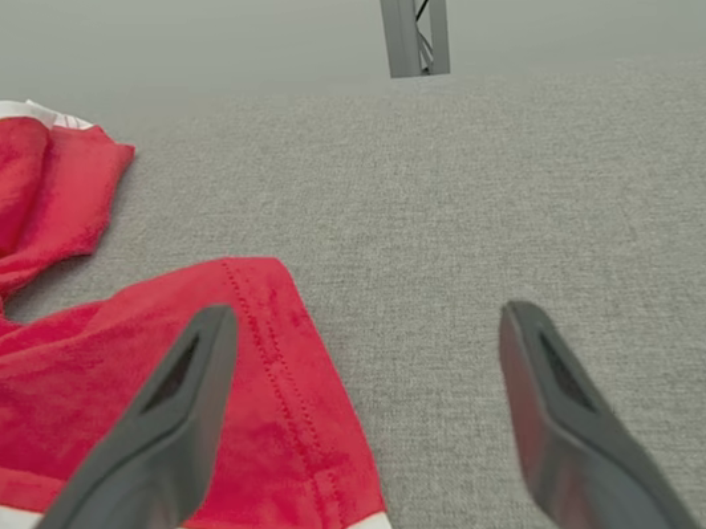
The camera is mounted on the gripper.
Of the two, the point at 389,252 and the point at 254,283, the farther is the point at 389,252.
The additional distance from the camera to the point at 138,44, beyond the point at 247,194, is 387 mm.
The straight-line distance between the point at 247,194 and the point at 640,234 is 170 mm.
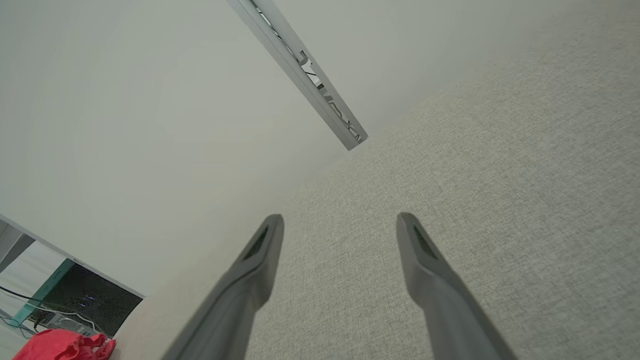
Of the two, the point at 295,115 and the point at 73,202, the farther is the point at 73,202.
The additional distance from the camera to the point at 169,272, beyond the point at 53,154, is 211 mm.
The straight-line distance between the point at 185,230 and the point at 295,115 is 494 mm.
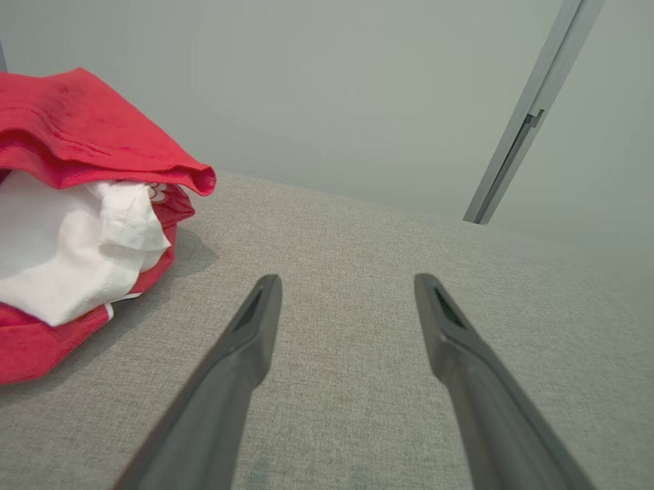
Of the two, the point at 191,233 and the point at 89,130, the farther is the point at 191,233.
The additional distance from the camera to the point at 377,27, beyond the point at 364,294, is 270 mm.
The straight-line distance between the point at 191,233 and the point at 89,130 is 120 mm.
